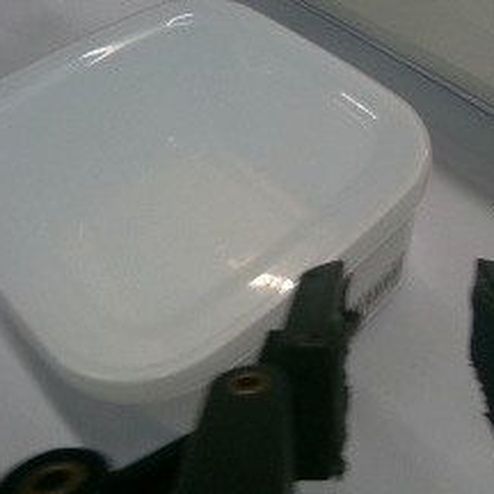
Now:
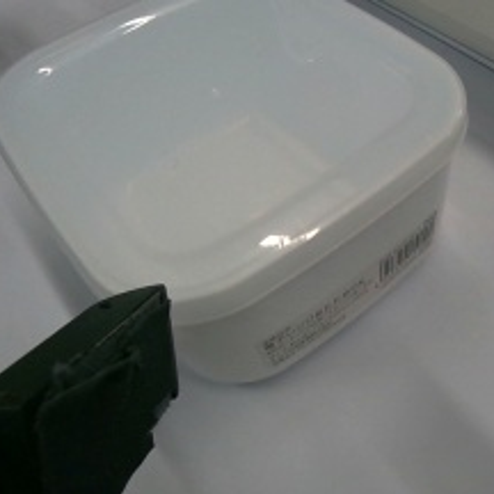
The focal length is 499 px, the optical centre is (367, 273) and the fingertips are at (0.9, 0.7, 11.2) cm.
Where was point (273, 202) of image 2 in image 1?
[252, 252]
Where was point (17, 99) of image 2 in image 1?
out of view
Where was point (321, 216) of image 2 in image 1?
[307, 265]
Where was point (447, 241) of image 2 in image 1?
[414, 271]
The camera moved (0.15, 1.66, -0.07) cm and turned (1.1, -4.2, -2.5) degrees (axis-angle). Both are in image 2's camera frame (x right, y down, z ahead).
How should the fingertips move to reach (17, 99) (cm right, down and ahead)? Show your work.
Match in image 1: out of view, so can't triangulate
Depth by eye ~ 14.7 cm
Right of the camera = (x - centre x) * depth / focal length = (17 - 367) * 14.7 / 499 = -10.3 cm
Down from the camera = (y - centre y) * depth / focal length = (99 - 273) * 14.7 / 499 = -5.1 cm
From the fingertips = (right, down, depth) - fingertips = (-10.3, -5.1, 14.7) - (0.9, 0.7, 11.2) = (-11.2, -5.8, 3.5) cm
Between the fingers? no
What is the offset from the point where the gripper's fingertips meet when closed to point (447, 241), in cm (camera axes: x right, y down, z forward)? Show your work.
Match in image 1: (414, 271)
Lens distortion: small
With the camera's turn undone = (414, 271) rotated by (-1.1, 4.2, 2.5) degrees = (451, 283)
Shift in y = 283 - 241 = 42 px
Pixels from centre = 283 - 273 = 10 px
Depth = (focal length * move down - pixels from centre * move ahead) / shift = (499 * 1.66 - 10 * (-0.07)) / 42 = (828.34 - (-0.7)) / 42 = 829.04 / 42 = 19.7 cm
Right of the camera = (x - centre x) * depth / focal length = (447 - 367) * 19.7 / 499 = 3.2 cm
Down from the camera = (y - centre y) * depth / focal length = (241 - 273) * 19.7 / 499 = -1.3 cm
From the fingertips = (right, down, depth) - fingertips = (3.2, -1.3, 19.7) - (0.9, 0.7, 11.2) = (2.3, -2.0, 8.5) cm
Between the fingers? no
